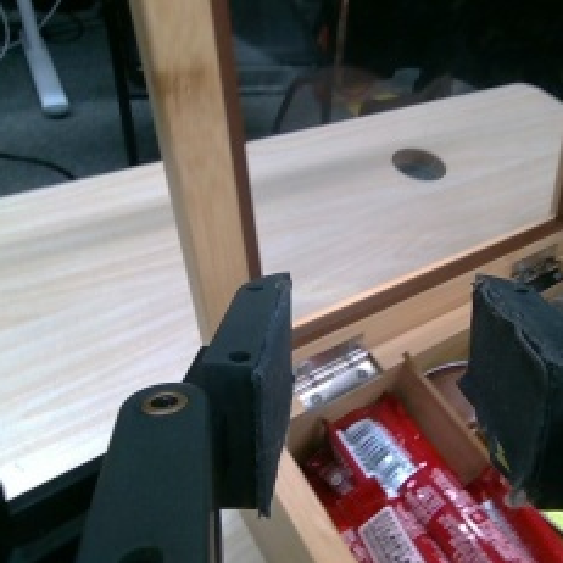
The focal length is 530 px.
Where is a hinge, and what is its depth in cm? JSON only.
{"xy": [339, 369], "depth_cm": 22.3}
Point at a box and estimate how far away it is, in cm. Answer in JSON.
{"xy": [405, 318], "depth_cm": 24.0}
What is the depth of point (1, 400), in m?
0.266
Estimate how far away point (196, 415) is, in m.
0.067
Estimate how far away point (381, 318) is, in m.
0.232
